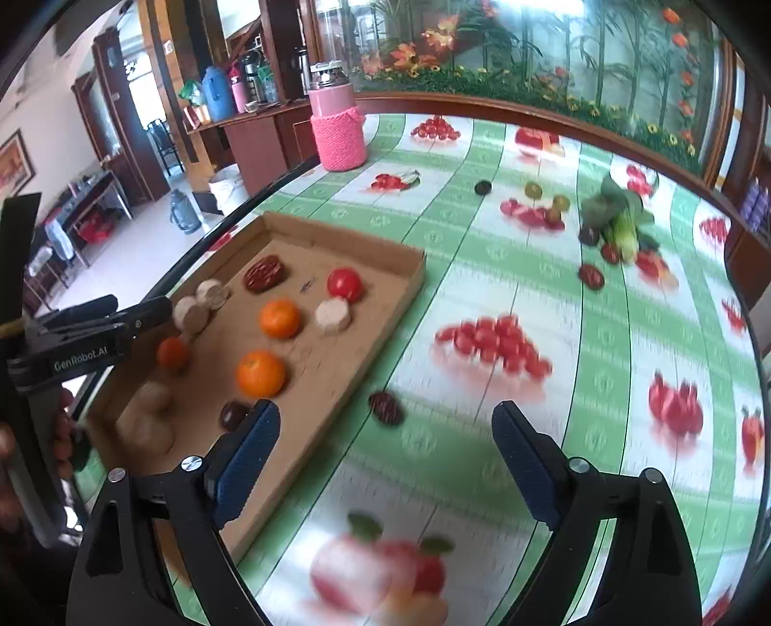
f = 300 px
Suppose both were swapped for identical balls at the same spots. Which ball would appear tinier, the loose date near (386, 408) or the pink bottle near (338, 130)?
the pink bottle
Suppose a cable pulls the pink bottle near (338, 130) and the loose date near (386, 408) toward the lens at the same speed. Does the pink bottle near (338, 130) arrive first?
no
